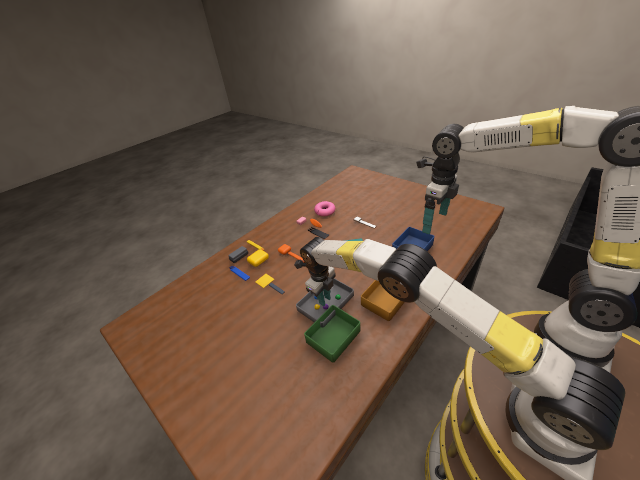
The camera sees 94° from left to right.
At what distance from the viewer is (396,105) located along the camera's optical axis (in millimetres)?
3942

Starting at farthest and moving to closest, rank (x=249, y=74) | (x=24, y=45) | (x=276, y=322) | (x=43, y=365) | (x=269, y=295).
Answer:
(x=249, y=74)
(x=24, y=45)
(x=43, y=365)
(x=269, y=295)
(x=276, y=322)

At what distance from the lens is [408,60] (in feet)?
11.640

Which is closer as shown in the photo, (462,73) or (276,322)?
(276,322)

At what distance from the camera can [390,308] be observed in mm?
1138

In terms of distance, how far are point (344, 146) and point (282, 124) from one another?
1640mm

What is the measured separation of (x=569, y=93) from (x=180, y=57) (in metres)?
5.794

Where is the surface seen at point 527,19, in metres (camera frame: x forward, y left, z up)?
(2.697, -1.869, 1.986)

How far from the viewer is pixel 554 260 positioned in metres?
1.943

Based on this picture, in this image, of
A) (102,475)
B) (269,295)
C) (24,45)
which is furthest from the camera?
(24,45)

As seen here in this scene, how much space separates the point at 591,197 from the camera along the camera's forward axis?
2602mm

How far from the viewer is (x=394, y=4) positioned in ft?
10.938

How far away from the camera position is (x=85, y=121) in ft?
15.414

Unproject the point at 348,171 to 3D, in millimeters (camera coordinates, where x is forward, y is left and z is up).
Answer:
(2045, -195, 468)

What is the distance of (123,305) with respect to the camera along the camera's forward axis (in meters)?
2.370

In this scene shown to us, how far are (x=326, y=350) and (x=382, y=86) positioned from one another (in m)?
3.875

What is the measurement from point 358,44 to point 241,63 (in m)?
2.623

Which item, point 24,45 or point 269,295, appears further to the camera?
point 24,45

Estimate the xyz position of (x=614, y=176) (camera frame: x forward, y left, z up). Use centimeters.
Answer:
(60.9, -59.9, 12.9)

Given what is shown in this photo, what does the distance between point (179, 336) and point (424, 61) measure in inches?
148.07

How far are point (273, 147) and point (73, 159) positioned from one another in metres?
3.202

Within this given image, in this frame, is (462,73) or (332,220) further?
(462,73)

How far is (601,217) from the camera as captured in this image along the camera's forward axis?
65.2cm
